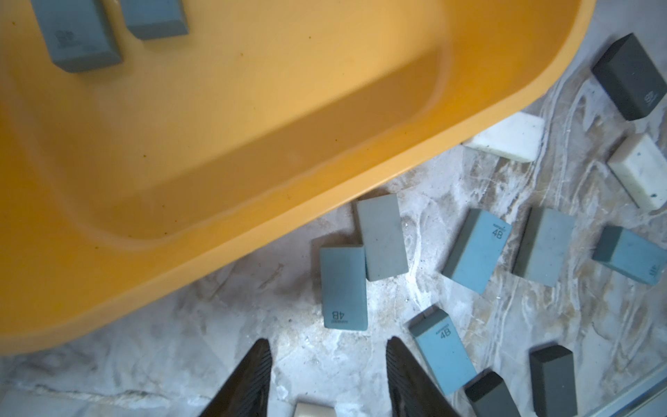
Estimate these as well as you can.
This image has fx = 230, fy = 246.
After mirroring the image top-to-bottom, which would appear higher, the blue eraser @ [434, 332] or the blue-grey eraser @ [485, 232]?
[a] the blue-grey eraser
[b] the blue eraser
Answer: [b]
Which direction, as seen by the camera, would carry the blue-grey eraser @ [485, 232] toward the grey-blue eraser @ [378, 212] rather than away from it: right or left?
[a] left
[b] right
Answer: [a]
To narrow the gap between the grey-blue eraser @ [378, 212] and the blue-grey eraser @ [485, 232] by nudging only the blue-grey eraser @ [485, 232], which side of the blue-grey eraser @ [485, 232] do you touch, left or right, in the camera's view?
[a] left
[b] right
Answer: [b]
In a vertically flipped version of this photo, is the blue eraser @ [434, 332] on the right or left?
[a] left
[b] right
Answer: [b]
